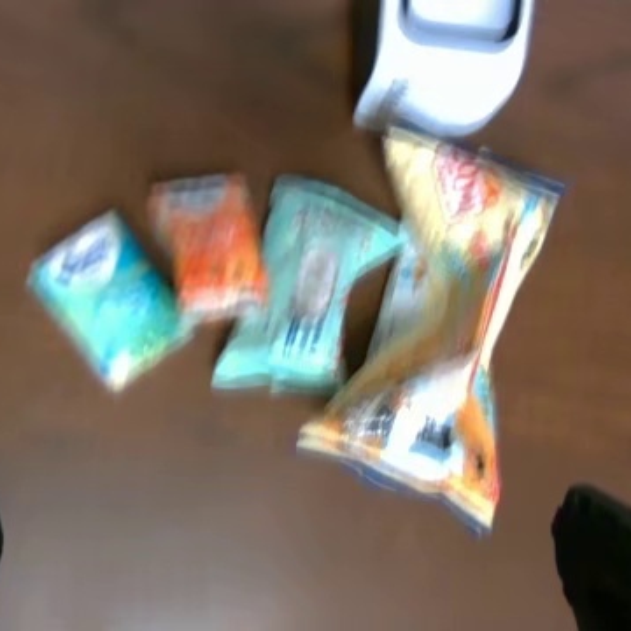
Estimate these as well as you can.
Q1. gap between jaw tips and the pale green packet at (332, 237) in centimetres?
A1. around 23.7cm

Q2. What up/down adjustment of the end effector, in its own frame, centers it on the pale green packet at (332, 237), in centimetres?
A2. down: 2.8cm

